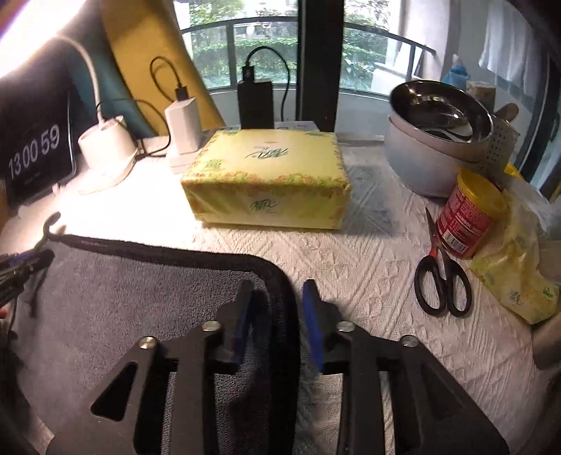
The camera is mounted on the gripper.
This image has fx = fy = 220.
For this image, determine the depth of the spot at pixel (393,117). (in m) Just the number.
0.169
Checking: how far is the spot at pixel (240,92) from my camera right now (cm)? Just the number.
18.9
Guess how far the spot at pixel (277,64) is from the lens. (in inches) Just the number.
65.3
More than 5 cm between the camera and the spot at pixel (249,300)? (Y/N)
Y.
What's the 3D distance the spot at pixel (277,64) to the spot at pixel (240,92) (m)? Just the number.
2.070
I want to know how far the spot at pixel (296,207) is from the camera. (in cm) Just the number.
15.3
